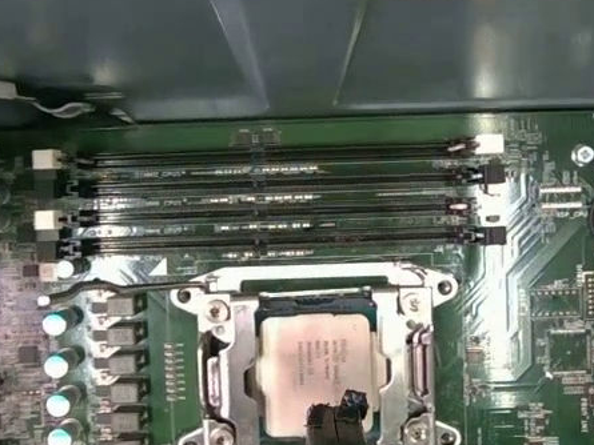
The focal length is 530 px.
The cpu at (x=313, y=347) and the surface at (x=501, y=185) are 3.3 inches apart.
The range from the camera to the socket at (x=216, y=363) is 7.2 inches.
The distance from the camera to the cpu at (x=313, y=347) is 7.3 inches.
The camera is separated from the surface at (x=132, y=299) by 7.4 inches.
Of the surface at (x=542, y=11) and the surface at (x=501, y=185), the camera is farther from the surface at (x=501, y=185).
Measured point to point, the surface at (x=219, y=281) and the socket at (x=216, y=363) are 1.1 inches apart.
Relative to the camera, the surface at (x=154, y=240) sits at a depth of 7.6 inches.
